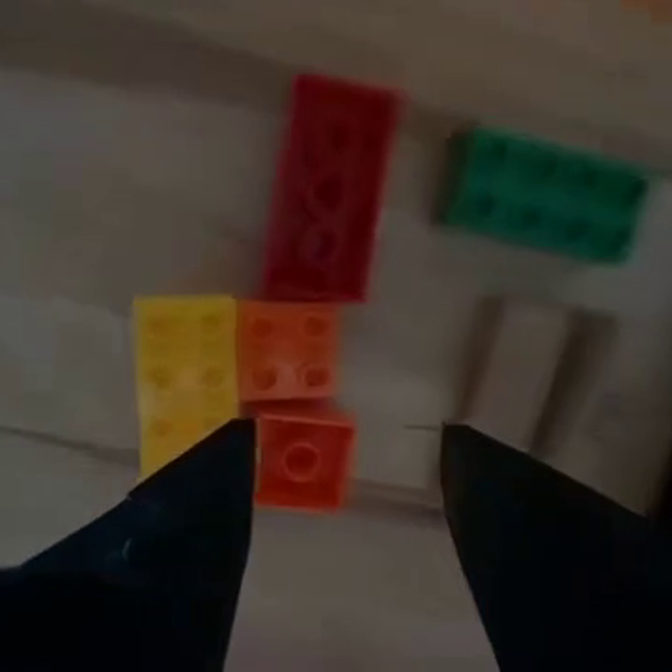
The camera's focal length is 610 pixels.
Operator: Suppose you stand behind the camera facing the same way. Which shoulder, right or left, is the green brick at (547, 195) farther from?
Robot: Left.
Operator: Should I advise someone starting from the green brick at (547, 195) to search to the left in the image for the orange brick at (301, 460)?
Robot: Yes.
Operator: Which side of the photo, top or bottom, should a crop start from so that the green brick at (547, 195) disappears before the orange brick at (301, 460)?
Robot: Top.
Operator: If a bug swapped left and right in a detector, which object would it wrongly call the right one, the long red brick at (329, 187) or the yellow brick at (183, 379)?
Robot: The yellow brick.
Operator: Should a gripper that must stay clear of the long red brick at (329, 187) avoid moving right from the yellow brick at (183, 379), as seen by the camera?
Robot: Yes.
